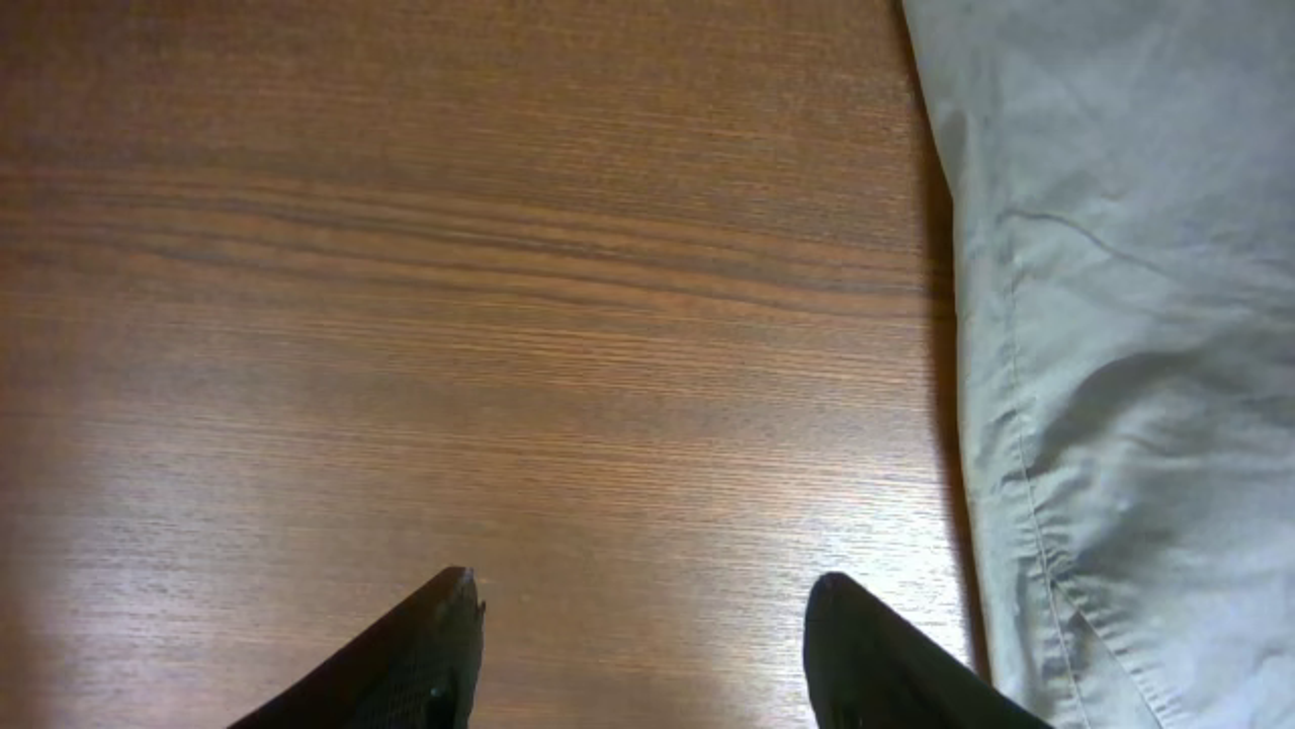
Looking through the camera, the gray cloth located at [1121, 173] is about 10.5 inches away.
